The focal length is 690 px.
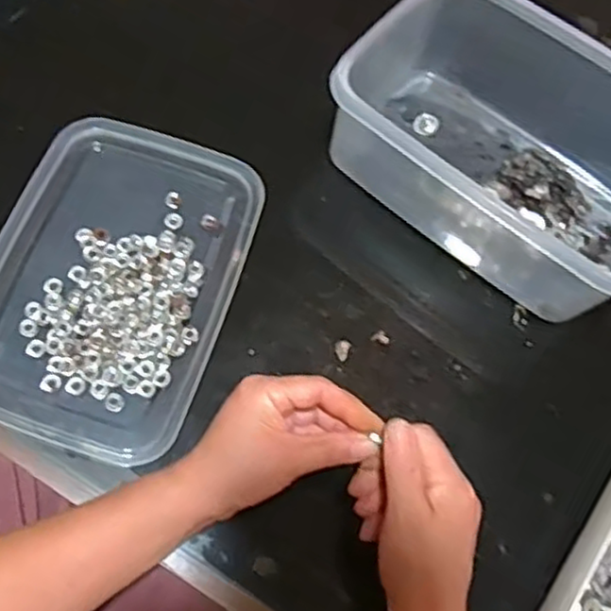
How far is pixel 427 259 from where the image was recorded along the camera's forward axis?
1.774 feet

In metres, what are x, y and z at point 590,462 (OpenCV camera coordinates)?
(0.180, 0.102, 0.489)

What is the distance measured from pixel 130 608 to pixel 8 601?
0.504 feet

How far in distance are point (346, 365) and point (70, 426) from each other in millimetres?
191

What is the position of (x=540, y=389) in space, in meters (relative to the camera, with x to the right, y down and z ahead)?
(0.156, 0.058, 0.509)

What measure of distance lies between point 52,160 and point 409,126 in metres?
0.282

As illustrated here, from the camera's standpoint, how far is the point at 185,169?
1.709 ft

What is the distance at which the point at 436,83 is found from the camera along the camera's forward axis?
1.955 feet

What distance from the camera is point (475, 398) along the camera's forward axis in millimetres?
495

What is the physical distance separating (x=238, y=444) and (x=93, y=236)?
191 millimetres

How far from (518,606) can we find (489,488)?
0.227 feet

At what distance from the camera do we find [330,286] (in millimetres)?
514

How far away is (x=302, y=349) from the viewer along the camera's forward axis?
0.488m

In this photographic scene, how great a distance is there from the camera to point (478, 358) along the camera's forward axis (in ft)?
1.679

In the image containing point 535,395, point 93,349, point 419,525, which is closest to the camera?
point 419,525

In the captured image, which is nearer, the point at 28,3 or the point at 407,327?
the point at 407,327

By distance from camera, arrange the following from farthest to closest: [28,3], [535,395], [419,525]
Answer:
[28,3], [535,395], [419,525]

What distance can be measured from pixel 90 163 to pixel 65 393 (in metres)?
0.179

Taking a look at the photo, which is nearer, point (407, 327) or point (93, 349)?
point (93, 349)

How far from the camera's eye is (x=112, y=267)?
1.559 ft

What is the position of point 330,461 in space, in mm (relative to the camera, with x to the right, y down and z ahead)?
(12, 90, 409)

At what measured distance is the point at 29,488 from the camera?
49.3 centimetres
